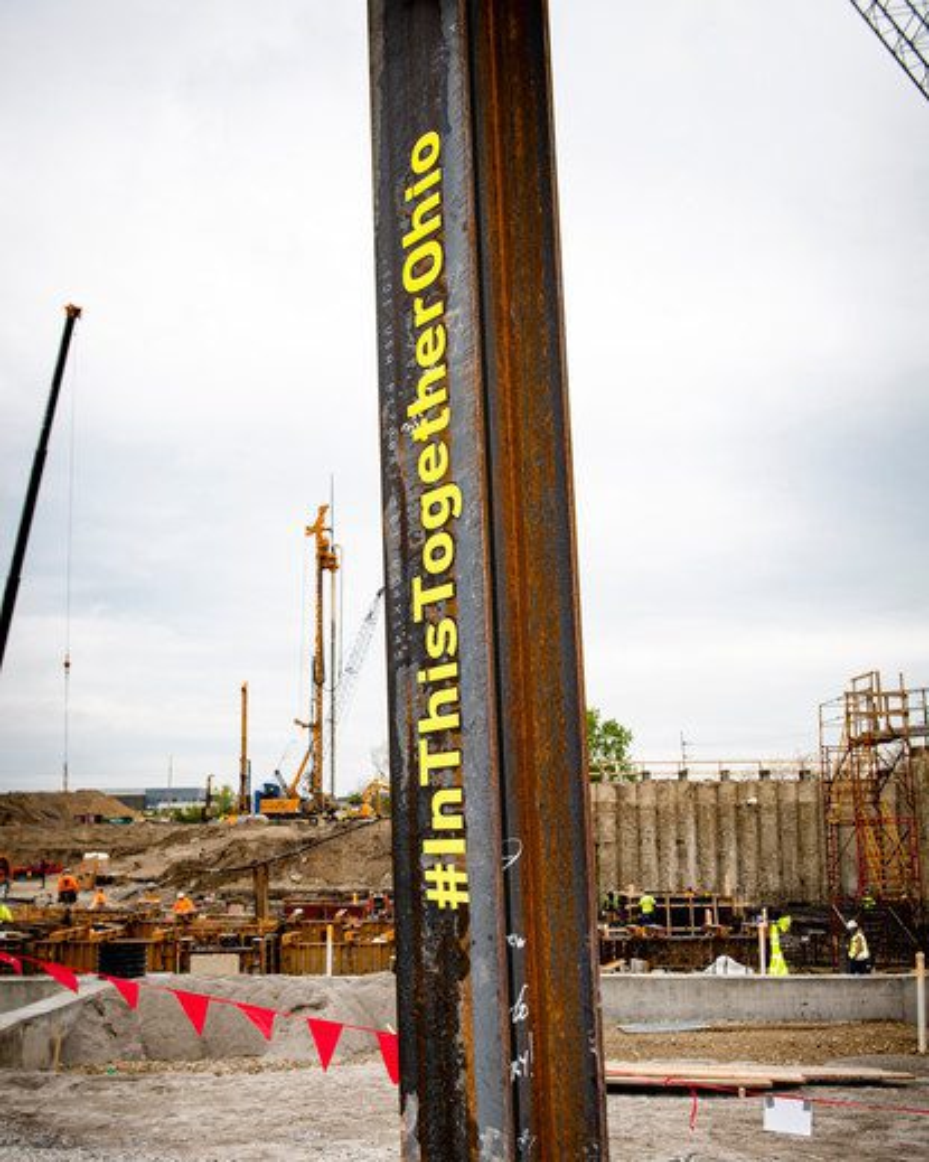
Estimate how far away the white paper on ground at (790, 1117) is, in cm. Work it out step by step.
Edge pixels: (762, 1117), (813, 1117)
True span ≈ 34.3 cm
Span in the image = 813 − 762 = 51 px
Focal length ≈ 1090 px
Distance = focal length × true span ÷ span in the image = 1090 × 34.3 ÷ 51 = 733.1 cm
